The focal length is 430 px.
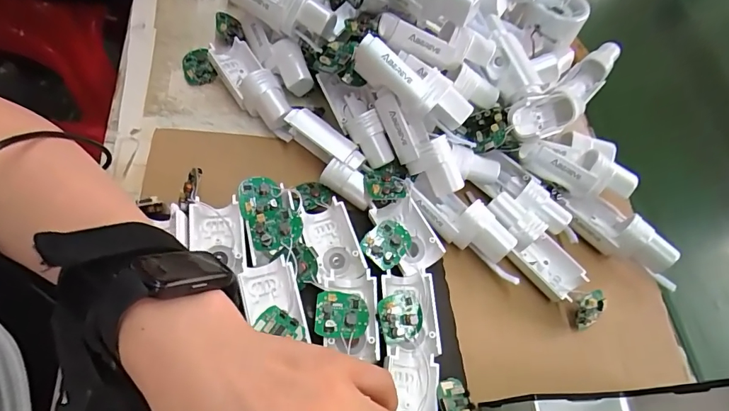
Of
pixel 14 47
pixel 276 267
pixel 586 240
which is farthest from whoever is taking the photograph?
pixel 14 47

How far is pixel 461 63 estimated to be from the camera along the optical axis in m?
0.35

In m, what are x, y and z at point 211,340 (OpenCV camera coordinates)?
(-0.068, 0.060, 0.192)

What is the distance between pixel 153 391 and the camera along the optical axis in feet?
0.60

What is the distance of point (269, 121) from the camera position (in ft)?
1.14

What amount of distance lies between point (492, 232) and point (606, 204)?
0.12m

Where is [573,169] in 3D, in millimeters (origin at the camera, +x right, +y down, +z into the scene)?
(164, -29, 340)

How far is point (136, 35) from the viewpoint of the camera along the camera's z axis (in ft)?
1.28

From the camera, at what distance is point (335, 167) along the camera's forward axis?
329 mm

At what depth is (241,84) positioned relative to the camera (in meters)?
0.35

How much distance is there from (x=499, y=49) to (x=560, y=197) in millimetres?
135

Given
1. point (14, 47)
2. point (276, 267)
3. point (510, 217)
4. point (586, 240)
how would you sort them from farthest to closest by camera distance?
point (14, 47) > point (586, 240) > point (510, 217) > point (276, 267)

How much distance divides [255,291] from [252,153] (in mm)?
128

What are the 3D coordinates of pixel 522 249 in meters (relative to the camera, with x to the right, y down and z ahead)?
(0.120, 0.034, 0.328)

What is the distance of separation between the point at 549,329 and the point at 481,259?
7.3 cm

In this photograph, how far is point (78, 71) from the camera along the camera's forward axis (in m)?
0.83

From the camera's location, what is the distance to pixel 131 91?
1.182 ft

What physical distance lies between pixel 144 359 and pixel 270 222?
125 millimetres

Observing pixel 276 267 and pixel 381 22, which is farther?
pixel 381 22

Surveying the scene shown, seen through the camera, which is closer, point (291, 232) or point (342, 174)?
point (291, 232)

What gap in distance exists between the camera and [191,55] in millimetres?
380

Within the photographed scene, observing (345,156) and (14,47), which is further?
(14,47)

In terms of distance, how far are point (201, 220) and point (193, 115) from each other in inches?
4.15
